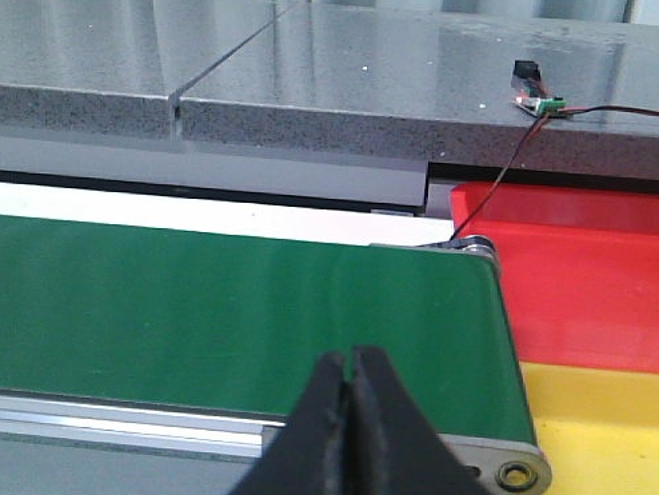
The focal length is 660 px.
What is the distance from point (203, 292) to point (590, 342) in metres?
0.258

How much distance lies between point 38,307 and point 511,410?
0.228m

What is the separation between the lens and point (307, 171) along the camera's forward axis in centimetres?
59.9

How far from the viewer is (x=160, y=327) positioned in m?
0.318

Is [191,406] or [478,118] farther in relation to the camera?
[478,118]

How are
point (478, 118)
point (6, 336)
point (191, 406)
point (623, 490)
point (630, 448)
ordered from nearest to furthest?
1. point (191, 406)
2. point (6, 336)
3. point (623, 490)
4. point (630, 448)
5. point (478, 118)

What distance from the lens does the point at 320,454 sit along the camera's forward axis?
3.18 inches

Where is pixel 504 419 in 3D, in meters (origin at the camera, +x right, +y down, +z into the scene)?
(0.072, 0.070, 0.271)

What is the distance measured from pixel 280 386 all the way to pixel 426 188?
0.352 m

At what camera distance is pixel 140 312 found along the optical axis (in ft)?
1.072

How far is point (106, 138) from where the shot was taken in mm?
603

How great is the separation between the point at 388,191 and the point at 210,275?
278 mm

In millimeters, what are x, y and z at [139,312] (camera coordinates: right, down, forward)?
(-93, 32, 327)

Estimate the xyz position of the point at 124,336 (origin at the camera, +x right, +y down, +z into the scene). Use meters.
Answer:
(-0.095, 0.041, 0.310)

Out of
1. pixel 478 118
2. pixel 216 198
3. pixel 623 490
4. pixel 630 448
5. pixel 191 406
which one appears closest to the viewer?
pixel 191 406

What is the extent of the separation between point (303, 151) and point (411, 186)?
0.339 feet

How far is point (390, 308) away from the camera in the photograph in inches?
13.32

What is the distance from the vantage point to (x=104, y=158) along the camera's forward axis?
61.4 cm

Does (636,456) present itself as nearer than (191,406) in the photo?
No

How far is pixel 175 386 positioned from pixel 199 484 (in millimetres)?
72

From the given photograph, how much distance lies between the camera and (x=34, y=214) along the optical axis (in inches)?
22.62

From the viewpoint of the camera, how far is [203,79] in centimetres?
62.7

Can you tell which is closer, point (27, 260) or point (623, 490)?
point (623, 490)
